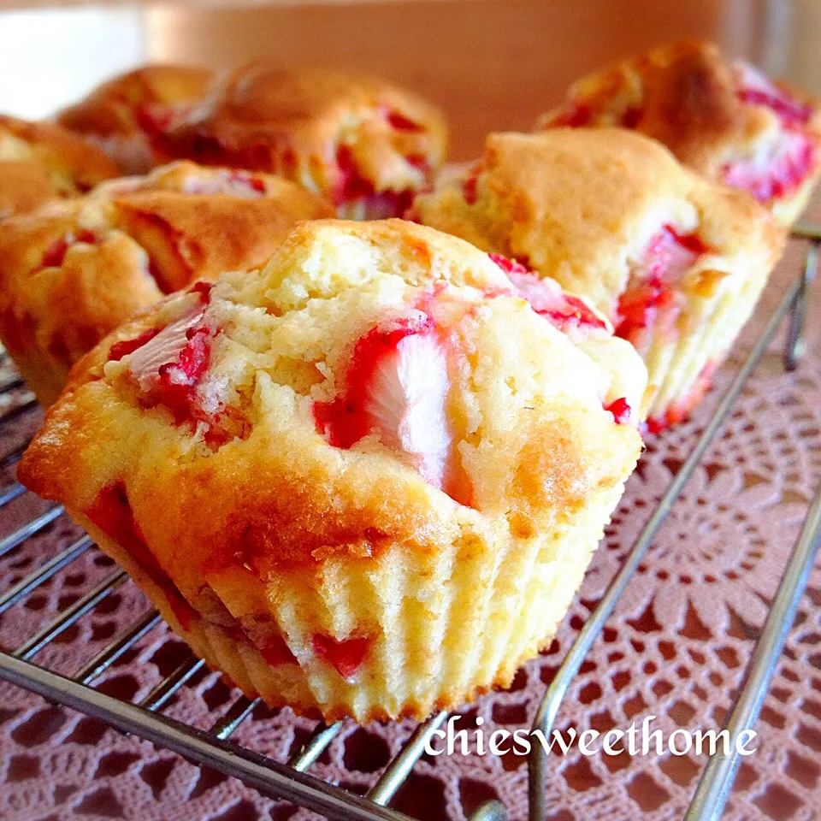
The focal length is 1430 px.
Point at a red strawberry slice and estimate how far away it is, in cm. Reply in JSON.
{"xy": [396, 395], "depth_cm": 16.1}
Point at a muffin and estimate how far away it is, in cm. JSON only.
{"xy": [352, 463], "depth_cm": 16.1}
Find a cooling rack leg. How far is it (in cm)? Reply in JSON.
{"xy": [800, 310], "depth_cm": 26.5}
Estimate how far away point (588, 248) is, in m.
0.21
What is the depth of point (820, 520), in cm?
18.4
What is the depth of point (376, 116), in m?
0.29
